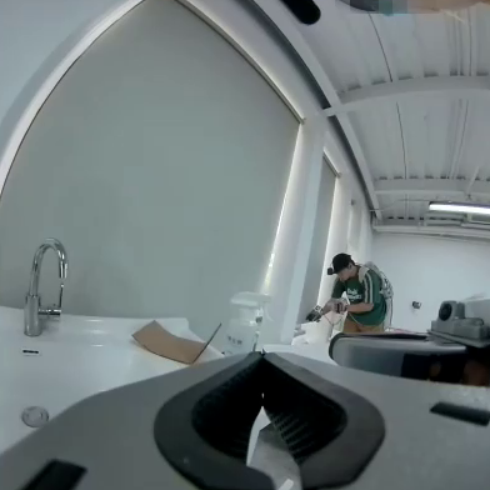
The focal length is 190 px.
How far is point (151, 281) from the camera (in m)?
0.778
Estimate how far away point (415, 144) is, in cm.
174.5
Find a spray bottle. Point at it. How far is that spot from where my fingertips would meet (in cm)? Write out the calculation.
Where the fingertips would meet: at (273, 347), depth ≈ 11.0 cm
Spray bottle: at (243, 334), depth ≈ 37.3 cm
Ahead = object depth − fingertip depth = 37.3 − 11.0 = 26.3 cm
Right of the fingertips ≈ -4.4 cm
Down from the fingertips ≈ 9.8 cm
Straight-line distance = √(ahead² + right² + down²) = √(26.3² + (-4.4)² + 9.8²) = 28.4 cm
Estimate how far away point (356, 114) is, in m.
1.645
